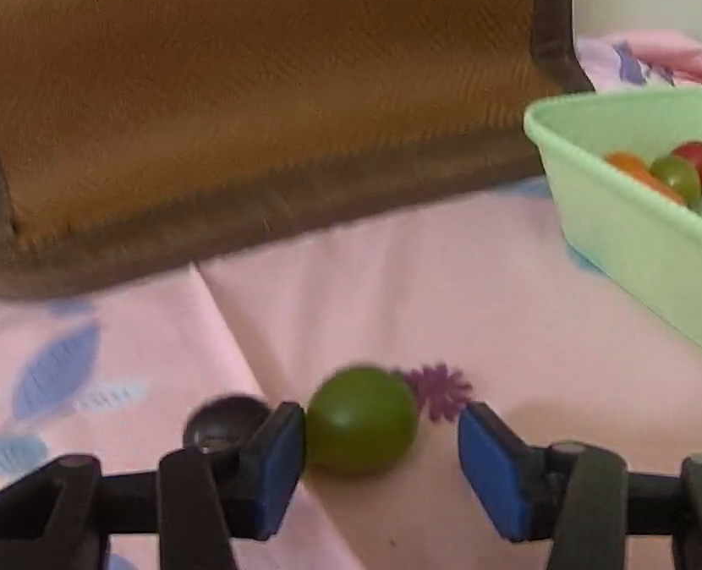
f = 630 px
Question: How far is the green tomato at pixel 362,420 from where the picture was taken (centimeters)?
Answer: 15.0 cm

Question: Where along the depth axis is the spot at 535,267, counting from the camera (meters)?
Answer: 0.248 m

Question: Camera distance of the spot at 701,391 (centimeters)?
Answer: 18.3 cm

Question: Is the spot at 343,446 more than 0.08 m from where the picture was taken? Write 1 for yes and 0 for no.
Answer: 1

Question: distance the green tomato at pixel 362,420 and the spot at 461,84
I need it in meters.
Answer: 0.270 m

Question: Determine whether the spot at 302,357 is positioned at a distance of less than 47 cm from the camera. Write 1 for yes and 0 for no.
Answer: 1

